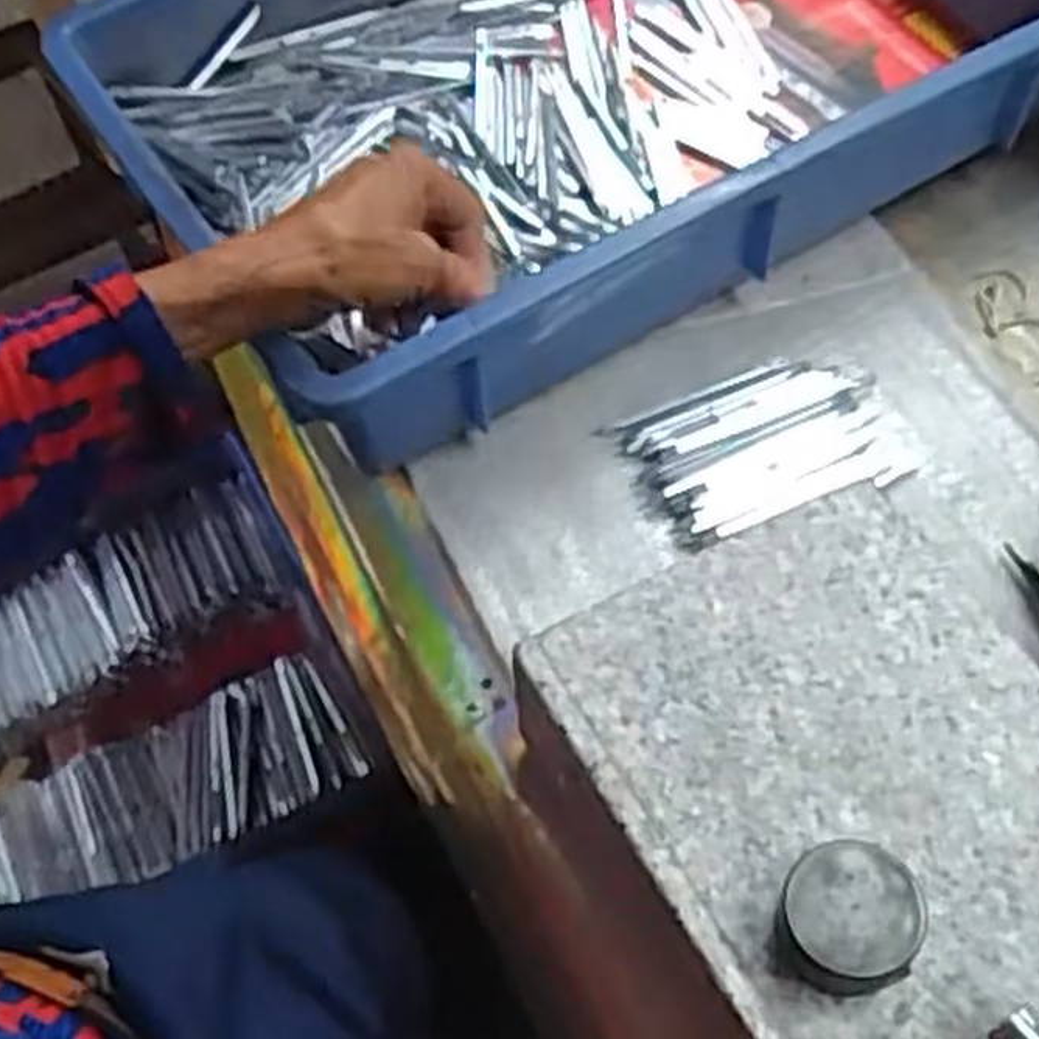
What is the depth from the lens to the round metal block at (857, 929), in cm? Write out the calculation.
Edges: (846, 838), (846, 1000)
True size across the line of sight ≈ 4.4 cm
Apparent size = 1000 - 838 = 162 px
Focal length ≈ 1220 px
Distance = focal length · true size / apparent size = 1220 · 4.4 / 162 = 33.1 cm
